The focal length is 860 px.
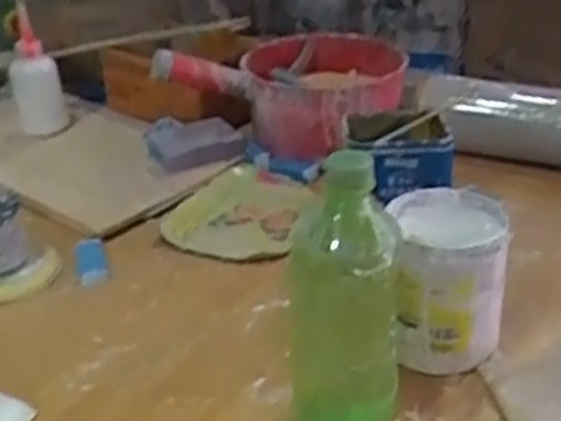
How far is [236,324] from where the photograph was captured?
764 millimetres

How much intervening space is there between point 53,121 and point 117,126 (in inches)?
3.26

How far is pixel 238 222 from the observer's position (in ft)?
3.00

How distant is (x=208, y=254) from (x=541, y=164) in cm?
41.4

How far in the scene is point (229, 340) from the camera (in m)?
0.74

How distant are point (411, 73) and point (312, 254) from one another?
69.1 centimetres

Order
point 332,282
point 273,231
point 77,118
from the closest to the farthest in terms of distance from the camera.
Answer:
point 332,282 < point 273,231 < point 77,118

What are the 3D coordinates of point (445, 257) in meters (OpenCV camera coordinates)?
(0.122, 0.035, 0.637)

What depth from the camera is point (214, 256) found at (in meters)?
0.86

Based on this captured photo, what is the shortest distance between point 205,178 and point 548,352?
1.435 ft

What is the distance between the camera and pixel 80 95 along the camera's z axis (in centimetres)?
116.6

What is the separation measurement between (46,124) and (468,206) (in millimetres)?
584

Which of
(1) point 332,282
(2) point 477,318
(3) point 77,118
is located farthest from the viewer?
(3) point 77,118

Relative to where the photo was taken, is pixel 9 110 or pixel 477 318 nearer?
pixel 477 318

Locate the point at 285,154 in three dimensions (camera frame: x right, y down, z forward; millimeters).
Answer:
(6, -67, 1035)

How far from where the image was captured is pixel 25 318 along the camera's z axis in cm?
76.6

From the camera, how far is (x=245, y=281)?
32.29 inches

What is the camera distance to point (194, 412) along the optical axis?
0.66 m

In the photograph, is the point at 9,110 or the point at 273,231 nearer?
the point at 273,231

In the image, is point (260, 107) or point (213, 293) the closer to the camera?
point (213, 293)

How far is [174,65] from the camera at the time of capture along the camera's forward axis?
3.114 ft

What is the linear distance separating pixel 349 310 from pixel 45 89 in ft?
2.03

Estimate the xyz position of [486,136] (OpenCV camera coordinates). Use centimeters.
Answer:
(24.1, -8.6, 101.0)
